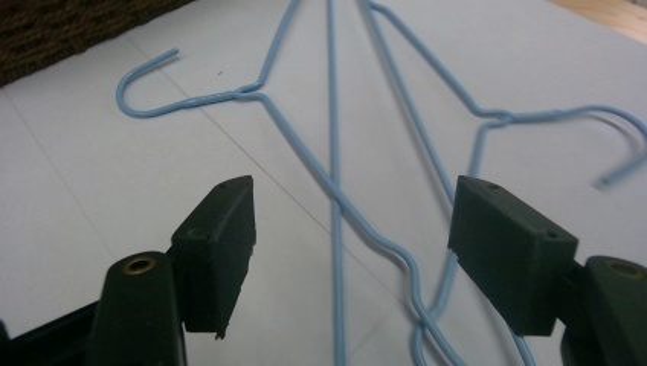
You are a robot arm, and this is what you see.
distance from camera to the point at (426, 240) in metres? Use a full sentence.
Answer:
The range from the camera to the point at (426, 240) is 0.180 m.
The point at (283, 258) and the point at (330, 150): which of them is farther from the lens? Use a full sentence.
Answer:
In this photo, of the point at (283, 258) and the point at (330, 150), the more distant one is the point at (330, 150).
Tell me how far into the scene the point at (431, 92) sits, measured from the camera. Measure in metres. Use a full sentence.
Answer:
The point at (431, 92) has a depth from the camera of 0.237 m.
If I'm looking through this camera, how far away is the point at (337, 346) in metres? Use a full sentence.
Answer:
The photo places the point at (337, 346) at a depth of 0.152 m.
